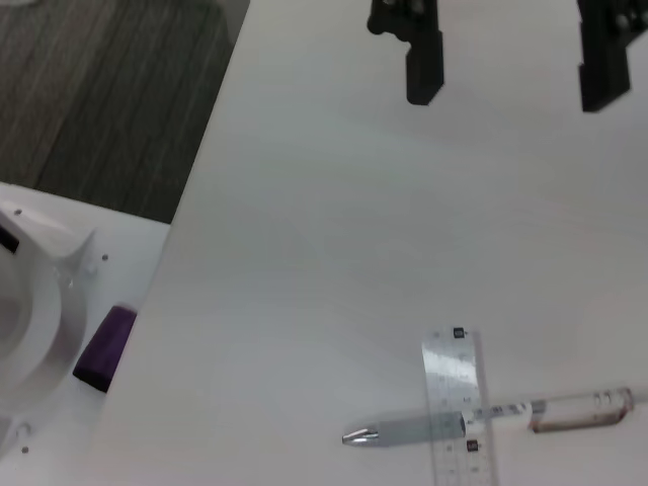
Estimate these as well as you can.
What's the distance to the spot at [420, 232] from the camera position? 32.4 centimetres.
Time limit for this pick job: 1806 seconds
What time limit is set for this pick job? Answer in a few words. 1806 seconds
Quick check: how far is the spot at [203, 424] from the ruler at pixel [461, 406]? 11.9 centimetres or so.
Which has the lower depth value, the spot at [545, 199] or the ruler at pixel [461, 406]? Looks like the ruler at pixel [461, 406].
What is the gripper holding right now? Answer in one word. Nothing
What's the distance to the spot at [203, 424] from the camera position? The depth is 28.4 centimetres.
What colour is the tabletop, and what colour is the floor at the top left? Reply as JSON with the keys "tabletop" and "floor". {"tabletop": "white", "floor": "dark grey"}
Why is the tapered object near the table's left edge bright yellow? It isn't yellow; it's dark purple.
